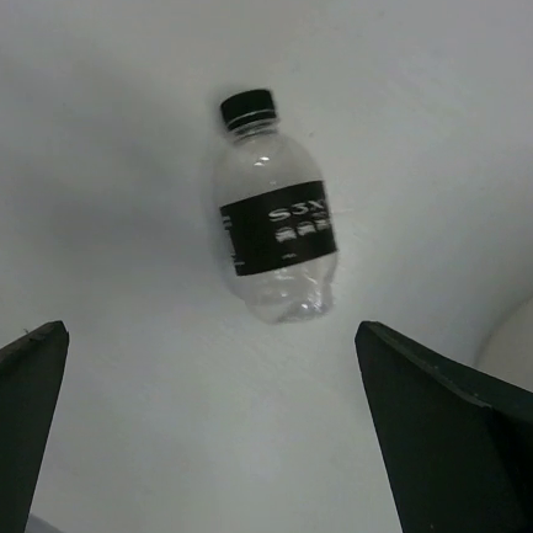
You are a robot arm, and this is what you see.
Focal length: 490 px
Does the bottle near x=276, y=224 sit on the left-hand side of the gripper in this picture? no
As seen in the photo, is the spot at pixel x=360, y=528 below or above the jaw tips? In the photo, the spot at pixel x=360, y=528 is below the jaw tips.
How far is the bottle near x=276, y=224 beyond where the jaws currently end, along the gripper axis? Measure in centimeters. Estimated 9.9 centimeters.
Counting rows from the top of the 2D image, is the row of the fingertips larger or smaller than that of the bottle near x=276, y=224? The row number is larger for the fingertips.
